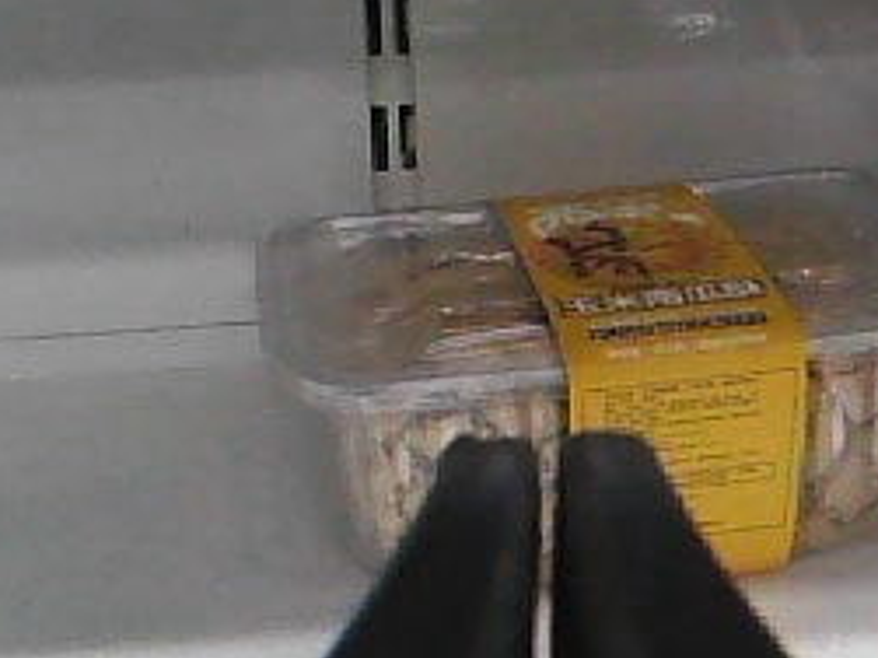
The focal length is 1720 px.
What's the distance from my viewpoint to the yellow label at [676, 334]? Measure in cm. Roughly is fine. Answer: Roughly 51 cm from the viewpoint.
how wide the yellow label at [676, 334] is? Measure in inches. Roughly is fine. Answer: Just about 3 in.
